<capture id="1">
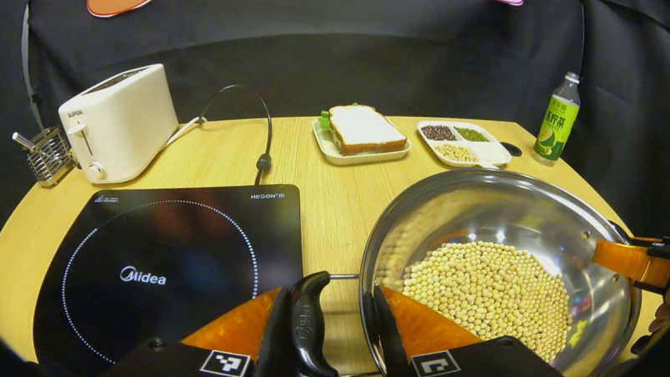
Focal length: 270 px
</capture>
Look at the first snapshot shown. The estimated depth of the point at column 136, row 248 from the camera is 179mm.
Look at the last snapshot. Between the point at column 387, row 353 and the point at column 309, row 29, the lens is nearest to the point at column 387, row 353.
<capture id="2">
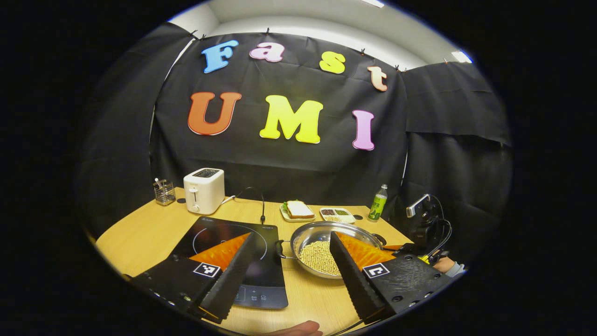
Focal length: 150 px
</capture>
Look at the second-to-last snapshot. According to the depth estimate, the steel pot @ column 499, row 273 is 210mm from the camera.
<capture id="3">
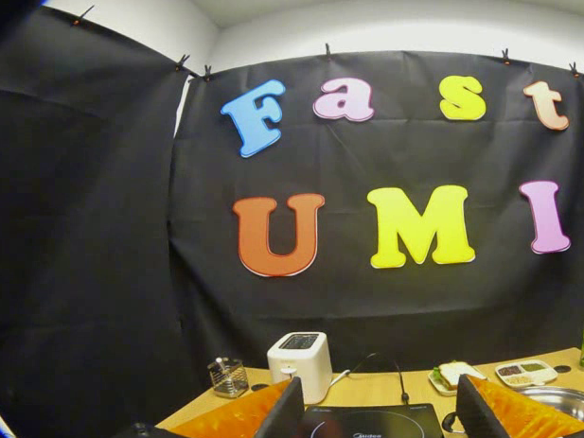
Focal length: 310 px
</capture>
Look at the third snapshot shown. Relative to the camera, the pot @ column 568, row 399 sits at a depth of 275mm.
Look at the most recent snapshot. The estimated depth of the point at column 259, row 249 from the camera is 998mm.
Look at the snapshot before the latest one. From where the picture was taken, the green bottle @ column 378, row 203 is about 577mm away.
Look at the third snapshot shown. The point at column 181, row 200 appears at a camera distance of 1092mm.
